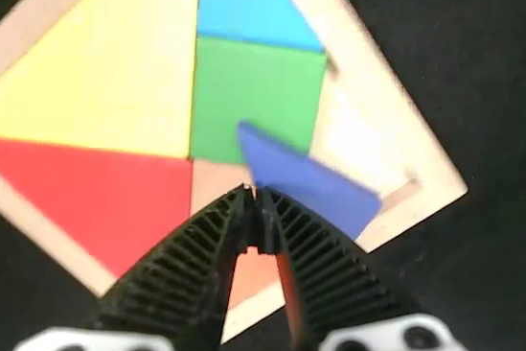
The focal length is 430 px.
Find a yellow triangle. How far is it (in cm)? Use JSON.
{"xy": [107, 72], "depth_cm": 12.5}
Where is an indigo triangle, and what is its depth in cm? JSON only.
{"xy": [312, 187], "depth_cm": 13.4}
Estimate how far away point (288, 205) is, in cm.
12.1
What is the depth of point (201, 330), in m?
0.084
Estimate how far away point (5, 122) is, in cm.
13.0
